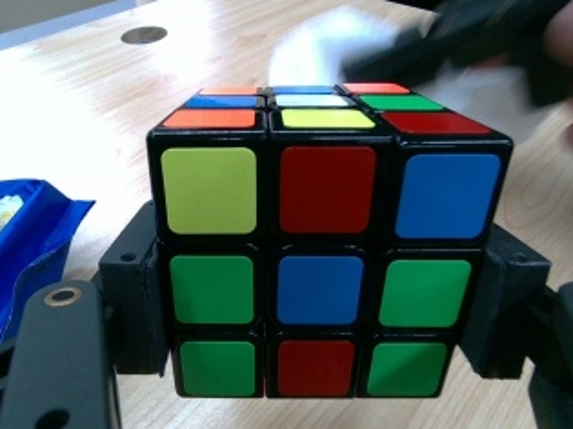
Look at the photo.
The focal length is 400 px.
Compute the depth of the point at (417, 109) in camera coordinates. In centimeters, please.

roughly 8.2 centimeters

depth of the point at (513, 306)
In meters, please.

roughly 0.073 meters

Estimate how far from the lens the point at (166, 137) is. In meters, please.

roughly 0.066 meters

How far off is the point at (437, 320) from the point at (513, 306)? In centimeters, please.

roughly 1.4 centimeters

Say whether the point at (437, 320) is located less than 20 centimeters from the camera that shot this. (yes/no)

yes

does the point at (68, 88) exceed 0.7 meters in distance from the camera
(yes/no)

no

